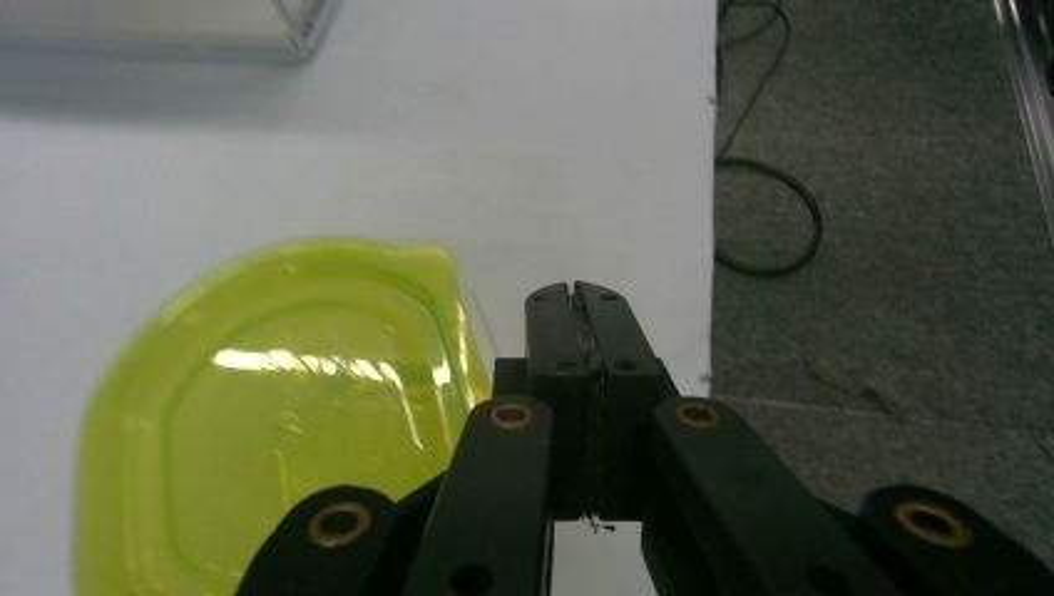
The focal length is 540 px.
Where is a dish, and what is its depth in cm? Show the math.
Position in the image: (272, 435)
Endpoints: (79, 515), (461, 297)
Span in pixels = √((461 - 79)² + (515 - 297)²) = 440 px
Physical span ≈ 16.3 cm
Distance from the camera = focal length × physical span / span in pixels = 540 × 16.3 / 440 = 20.0 cm
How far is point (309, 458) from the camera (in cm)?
19.4
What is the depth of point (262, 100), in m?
0.271
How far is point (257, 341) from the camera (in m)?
0.213
